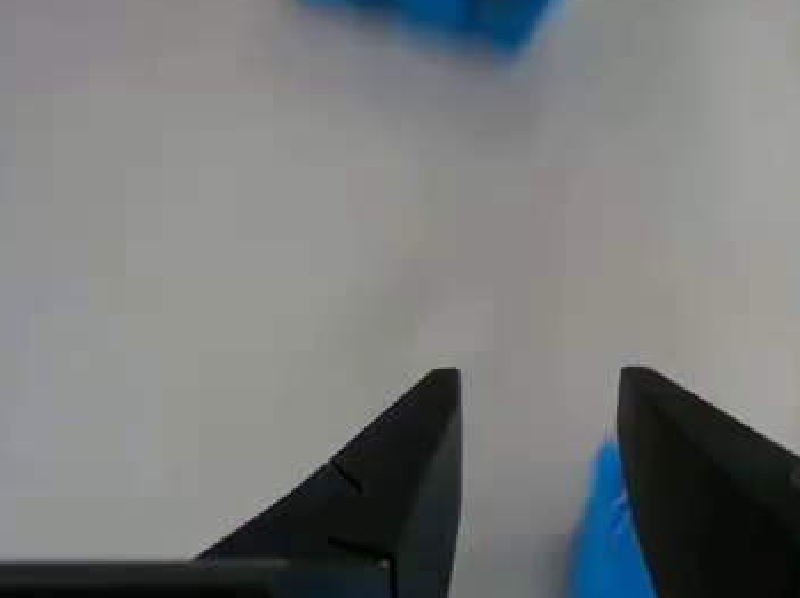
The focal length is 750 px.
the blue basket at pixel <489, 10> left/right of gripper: Left
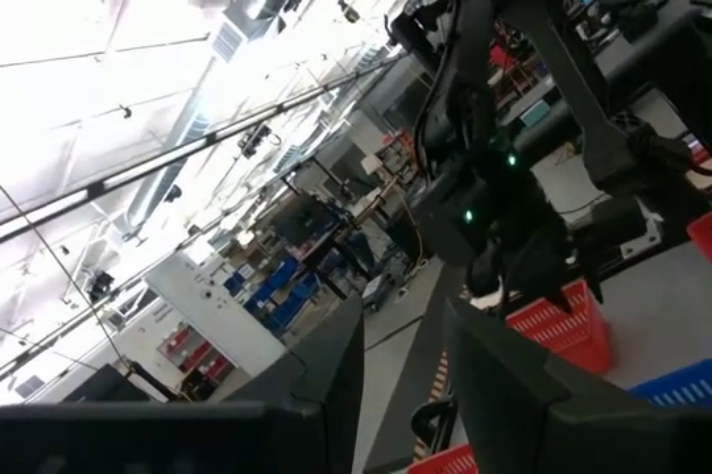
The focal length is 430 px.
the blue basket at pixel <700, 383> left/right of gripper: Right
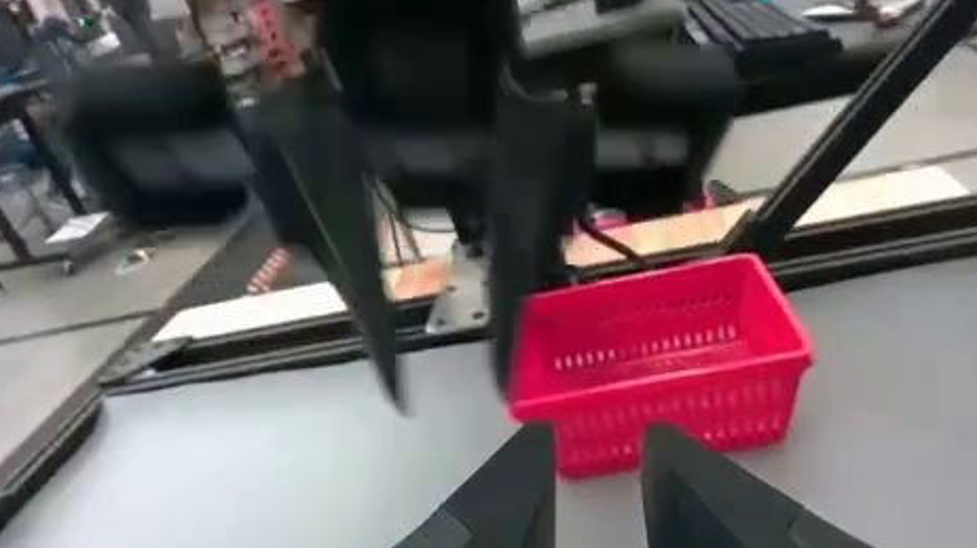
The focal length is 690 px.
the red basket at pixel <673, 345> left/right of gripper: Right
